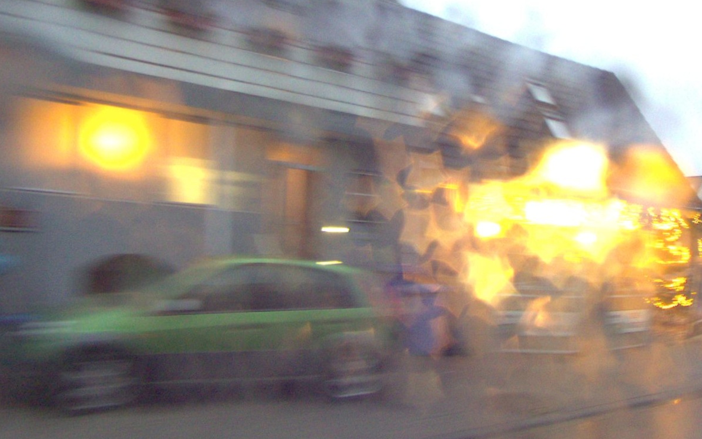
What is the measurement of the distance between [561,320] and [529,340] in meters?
0.60

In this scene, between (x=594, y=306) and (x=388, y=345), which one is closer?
(x=388, y=345)

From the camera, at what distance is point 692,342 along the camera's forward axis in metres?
10.7

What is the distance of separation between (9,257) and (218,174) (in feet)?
9.07

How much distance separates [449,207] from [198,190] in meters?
3.86

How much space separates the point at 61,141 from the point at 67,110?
41cm

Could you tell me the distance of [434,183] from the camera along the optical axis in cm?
946

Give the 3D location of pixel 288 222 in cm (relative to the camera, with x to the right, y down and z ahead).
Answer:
(-92, 4, 891)

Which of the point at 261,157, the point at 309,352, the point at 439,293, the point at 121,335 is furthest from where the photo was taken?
the point at 261,157

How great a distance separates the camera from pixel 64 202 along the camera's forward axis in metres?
8.35

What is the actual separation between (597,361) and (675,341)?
2.84m

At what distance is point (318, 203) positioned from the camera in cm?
1018

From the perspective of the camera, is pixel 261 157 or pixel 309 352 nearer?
pixel 309 352

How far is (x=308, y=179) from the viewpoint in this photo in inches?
440

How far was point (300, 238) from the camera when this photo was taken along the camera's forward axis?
11.1 metres

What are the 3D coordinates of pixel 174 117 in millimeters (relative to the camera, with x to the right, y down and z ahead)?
(-2592, -1440, 9083)

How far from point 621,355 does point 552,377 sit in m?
1.40

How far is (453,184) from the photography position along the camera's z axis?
350 inches

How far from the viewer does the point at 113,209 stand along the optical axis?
28.3ft

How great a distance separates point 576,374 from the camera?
26.5 ft

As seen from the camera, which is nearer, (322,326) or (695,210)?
(322,326)

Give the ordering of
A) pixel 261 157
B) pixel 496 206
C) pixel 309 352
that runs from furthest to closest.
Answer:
1. pixel 496 206
2. pixel 261 157
3. pixel 309 352

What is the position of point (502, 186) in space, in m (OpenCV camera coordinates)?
(2.38, -0.51, 8.97)
